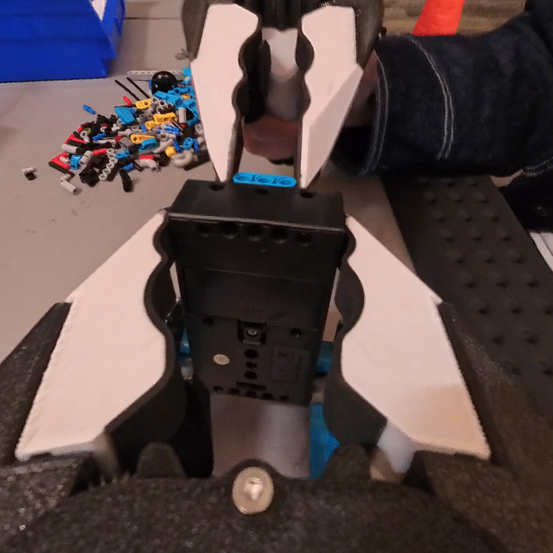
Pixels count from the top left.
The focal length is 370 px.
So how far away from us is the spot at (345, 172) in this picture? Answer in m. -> 0.358
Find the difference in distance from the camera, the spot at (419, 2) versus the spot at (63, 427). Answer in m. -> 2.363
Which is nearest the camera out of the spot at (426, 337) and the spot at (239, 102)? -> spot at (426, 337)
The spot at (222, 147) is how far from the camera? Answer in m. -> 0.137
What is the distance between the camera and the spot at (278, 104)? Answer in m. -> 0.209
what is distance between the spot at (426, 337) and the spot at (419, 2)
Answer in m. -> 3.140
